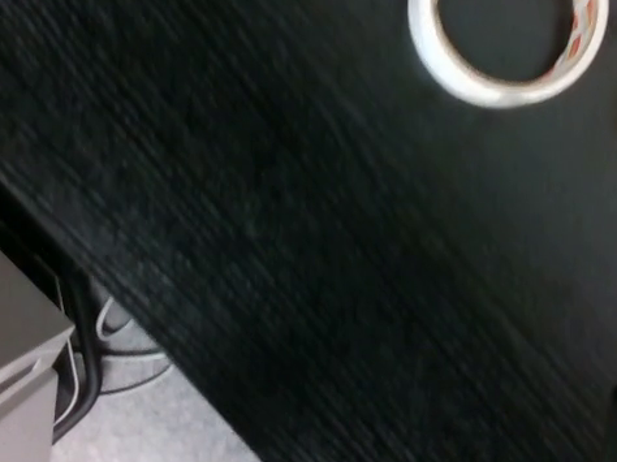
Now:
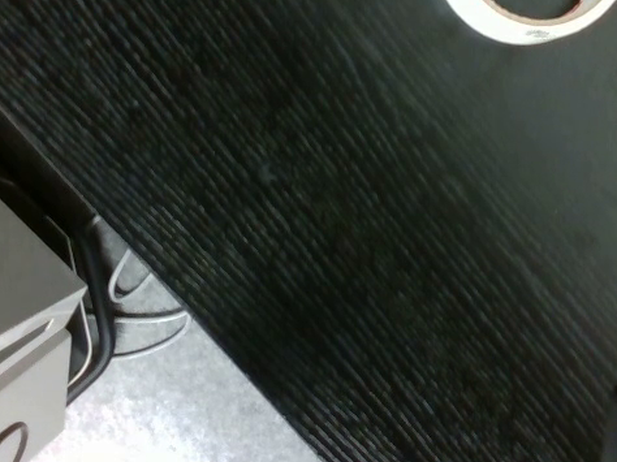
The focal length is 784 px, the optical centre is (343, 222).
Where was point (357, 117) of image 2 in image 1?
[340, 176]
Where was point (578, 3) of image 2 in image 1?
[553, 67]
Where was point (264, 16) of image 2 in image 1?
[251, 80]
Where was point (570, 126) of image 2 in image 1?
[546, 183]
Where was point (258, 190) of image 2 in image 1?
[244, 246]
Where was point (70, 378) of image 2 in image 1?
[57, 416]
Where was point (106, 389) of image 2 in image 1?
[92, 428]
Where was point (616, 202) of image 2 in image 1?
[591, 255]
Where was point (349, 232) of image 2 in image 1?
[332, 286]
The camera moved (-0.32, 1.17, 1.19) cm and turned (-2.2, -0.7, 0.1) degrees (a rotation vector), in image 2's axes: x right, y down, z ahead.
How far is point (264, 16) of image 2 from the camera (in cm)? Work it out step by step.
Same point in image 1: (251, 80)
Lens distortion: small
With the camera's turn undone = (251, 80) rotated by (2.2, 0.7, -0.1) degrees = (260, 49)
Parallax in y = 49 - 16 = 33 px
Pixels from centre = 49 - 222 = -173 px
Depth = (focal length × move down - pixels from centre × move ahead) / parallax = (784 × 1.17 - (-173) × 1.19) / 33 = (917.28 - (-205.87)) / 33 = 1123.15 / 33 = 34.0 cm
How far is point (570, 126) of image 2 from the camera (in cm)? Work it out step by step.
Same point in image 1: (546, 183)
Lens distortion: small
With the camera's turn undone = (546, 183) rotated by (2.2, 0.7, -0.1) degrees = (557, 152)
Parallax in y = 152 - 126 = 26 px
Pixels from centre = 152 - 222 = -70 px
Depth = (focal length × move down - pixels from centre × move ahead) / parallax = (784 × 1.17 - (-70) × 1.19) / 26 = (917.28 - (-83.3)) / 26 = 1000.58 / 26 = 38.5 cm
